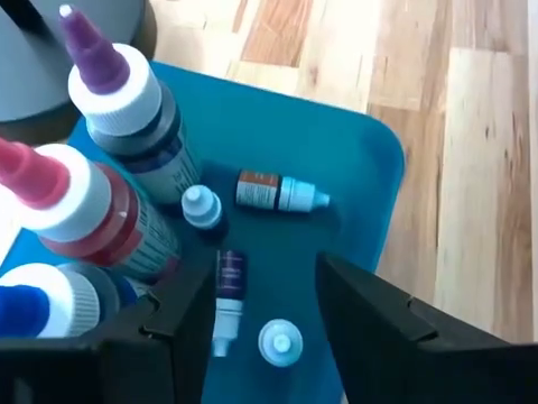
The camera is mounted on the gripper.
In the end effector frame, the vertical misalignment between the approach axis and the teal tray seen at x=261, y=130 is 3.1 cm up.
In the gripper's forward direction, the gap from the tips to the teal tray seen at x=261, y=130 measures 7.3 cm.
